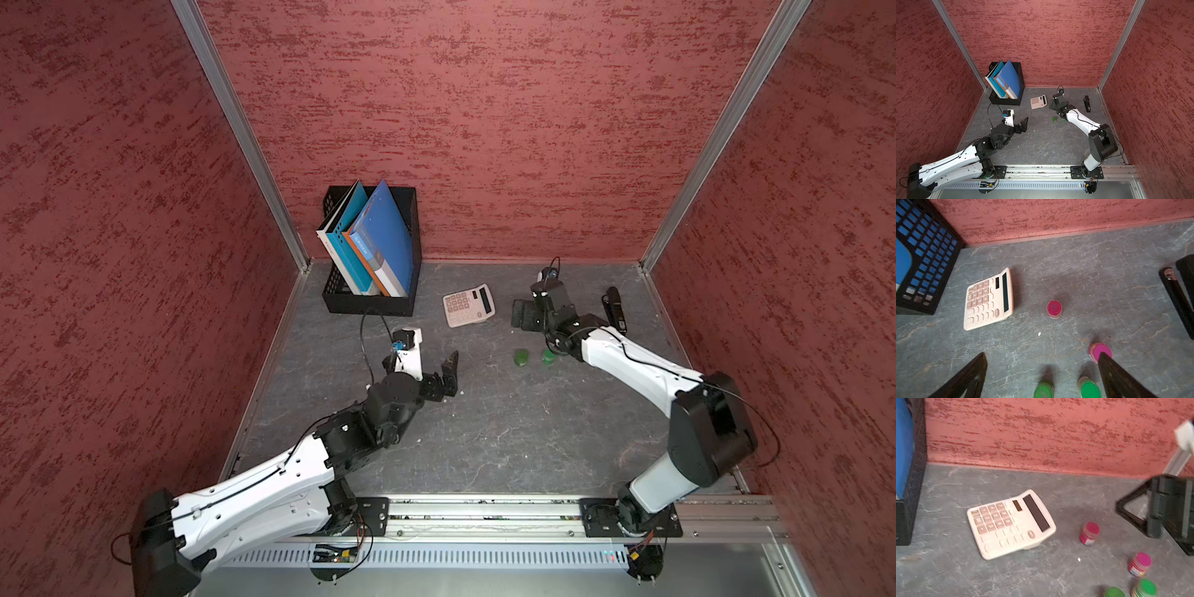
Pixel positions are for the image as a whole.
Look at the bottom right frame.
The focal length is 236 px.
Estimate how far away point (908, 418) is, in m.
0.470
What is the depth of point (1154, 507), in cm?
25.5
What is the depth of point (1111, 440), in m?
0.690
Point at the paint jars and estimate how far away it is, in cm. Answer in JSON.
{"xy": [1139, 565], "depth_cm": 46.2}
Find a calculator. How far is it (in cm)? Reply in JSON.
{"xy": [1011, 523], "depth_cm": 45.2}
